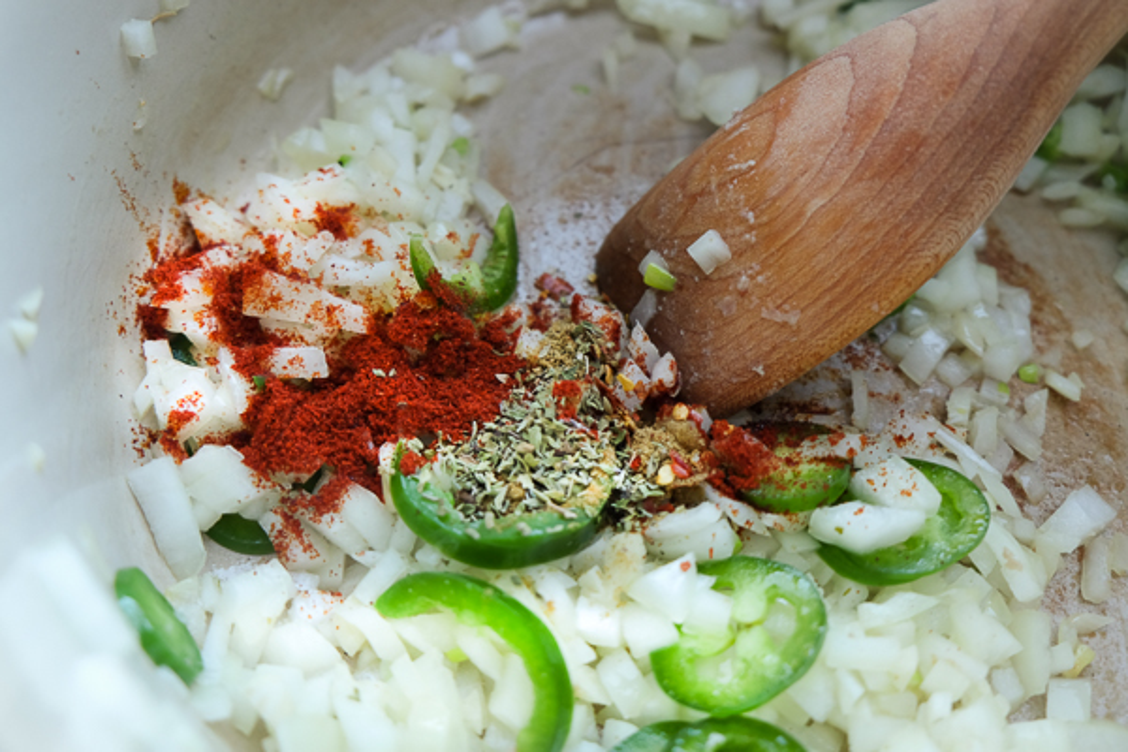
Check whether the distance from the camera to the point at (942, 598) is below 16 inches.
=> yes
Quick one: depth of the diced onion piece seen at (301, 305), in inches? Use a full sentence.
=> The diced onion piece seen at (301, 305) is at a depth of 7.1 inches.
From the camera's point of view, is the chili powder pile or the point at (553, 179) farther away? Use a full sentence.
=> Between the chili powder pile and the point at (553, 179), the one that lies farther from the camera is the point at (553, 179).
Let me know the depth of the green pepper slice seen at (495, 534). Report lengths in inches. Use a full sentence.
=> From the viewpoint of this photo, the green pepper slice seen at (495, 534) is 6.4 inches away.
Are the camera and the point at (971, 173) more than 10 inches apart?
=> no
Estimate, in the real 3D scene, the distance from the green pepper slice seen at (495, 534) to the chili powder pile seen at (384, 395). Report lengths in inches. Reply in plain English.
=> Straight-line distance, the green pepper slice seen at (495, 534) to the chili powder pile seen at (384, 395): 1.1 inches.
